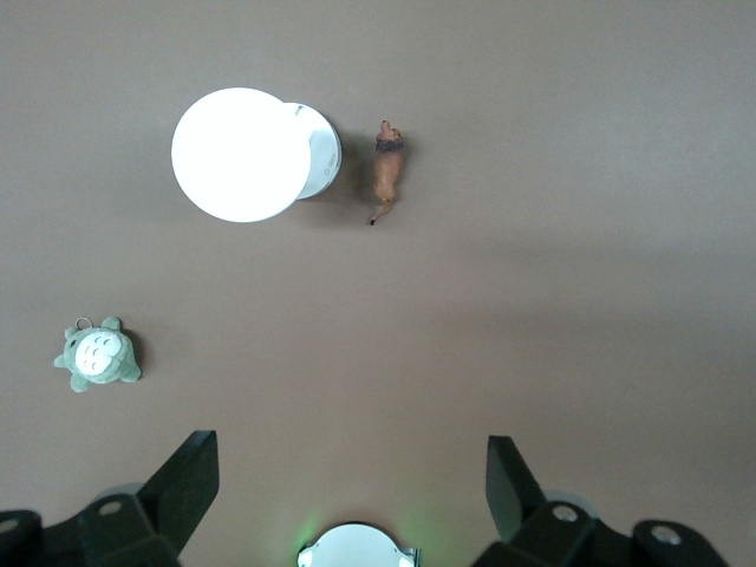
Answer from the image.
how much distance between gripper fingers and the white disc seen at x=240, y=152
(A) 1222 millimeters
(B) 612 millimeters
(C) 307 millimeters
(C)

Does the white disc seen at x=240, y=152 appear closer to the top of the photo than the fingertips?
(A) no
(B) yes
(B)

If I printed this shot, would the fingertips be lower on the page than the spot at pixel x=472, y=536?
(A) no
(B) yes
(A)

